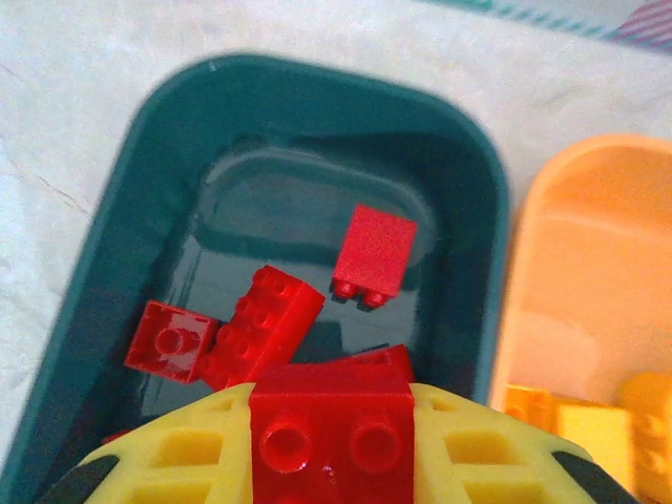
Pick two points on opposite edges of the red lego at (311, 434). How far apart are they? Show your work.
Physical size ≈ 2.7 cm
Opposite edges: (251, 434), (413, 434)
Apparent size = 413 - 251 = 162 px
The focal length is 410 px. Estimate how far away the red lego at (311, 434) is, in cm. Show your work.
Distance = focal length × physical size / apparent size = 410 × 2.7 / 162 = 6.8 cm
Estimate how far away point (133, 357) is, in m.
0.190
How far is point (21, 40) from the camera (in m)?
0.249
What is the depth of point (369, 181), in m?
0.236
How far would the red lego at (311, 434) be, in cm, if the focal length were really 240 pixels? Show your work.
Distance = focal length × physical size / apparent size = 240 × 2.7 / 162 = 4.0 cm
